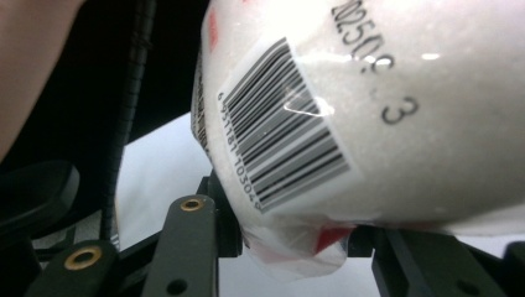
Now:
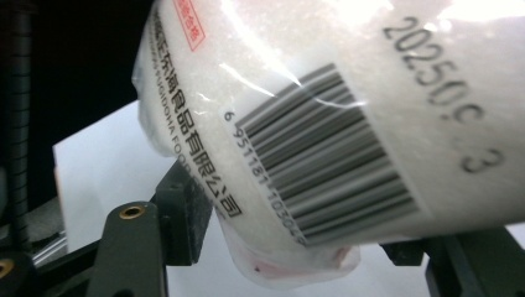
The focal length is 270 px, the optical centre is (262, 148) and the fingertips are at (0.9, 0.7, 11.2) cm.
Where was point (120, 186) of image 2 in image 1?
[167, 188]
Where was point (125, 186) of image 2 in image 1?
[172, 191]
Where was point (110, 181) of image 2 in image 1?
[159, 186]
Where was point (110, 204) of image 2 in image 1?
[160, 205]
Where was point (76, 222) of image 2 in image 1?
[127, 225]
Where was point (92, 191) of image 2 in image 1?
[143, 195]
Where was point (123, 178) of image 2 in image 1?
[169, 181]
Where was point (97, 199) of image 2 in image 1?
[147, 202]
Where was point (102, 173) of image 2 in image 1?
[153, 177]
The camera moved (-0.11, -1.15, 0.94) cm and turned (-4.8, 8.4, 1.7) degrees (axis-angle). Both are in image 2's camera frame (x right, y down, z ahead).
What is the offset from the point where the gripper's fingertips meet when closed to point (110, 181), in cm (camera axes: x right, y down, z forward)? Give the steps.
Match in image 1: (159, 186)
Lens distortion: small
With the camera's turn undone = (159, 186) rotated by (4.8, -8.4, -1.7) degrees = (113, 169)
Parallax in y = 169 − 181 = -12 px
Pixels from centre = 169 − 148 = 21 px
Depth = (focal length × move down − pixels from centre × move ahead) ÷ parallax = (270 × (-1.15) − 21 × 0.94) ÷ (-12) = (-310.5 − 19.74) ÷ (-12) = -330.24 ÷ (-12) = 27.5 cm
Right of the camera = (x − centre x) × depth ÷ focal length = (110 − 262) × 27.5 ÷ 270 = -15.5 cm
Down from the camera = (y − centre y) × depth ÷ focal length = (181 − 148) × 27.5 ÷ 270 = 3.4 cm
From the fingertips = (right, down, depth) − fingertips = (-15.5, 3.4, 27.5) − (0.9, 0.7, 11.2) = (-16.4, 2.7, 16.3) cm
Between the fingers? no
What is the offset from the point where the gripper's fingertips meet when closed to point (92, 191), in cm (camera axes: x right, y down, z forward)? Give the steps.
Match in image 1: (143, 195)
Lens distortion: small
With the camera's turn undone = (143, 195) rotated by (4.8, -8.4, -1.7) degrees = (95, 179)
Parallax in y = 179 − 191 = -12 px
Pixels from centre = 179 − 148 = 31 px
Depth = (focal length × move down − pixels from centre × move ahead) ÷ parallax = (270 × (-1.15) − 31 × 0.94) ÷ (-12) = (-310.5 − 29.14) ÷ (-12) = -339.64 ÷ (-12) = 28.3 cm
Right of the camera = (x − centre x) × depth ÷ focal length = (92 − 262) × 28.3 ÷ 270 = -17.8 cm
Down from the camera = (y − centre y) × depth ÷ focal length = (191 − 148) × 28.3 ÷ 270 = 4.5 cm
From the fingertips = (right, down, depth) − fingertips = (-17.8, 4.5, 28.3) − (0.9, 0.7, 11.2) = (-18.7, 3.8, 17.1) cm
Between the fingers? no
